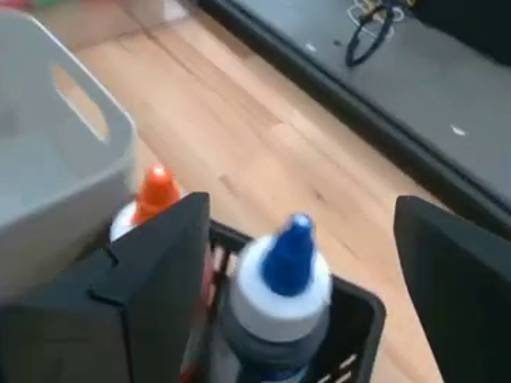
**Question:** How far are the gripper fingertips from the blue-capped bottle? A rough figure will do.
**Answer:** Approx. 25 mm.

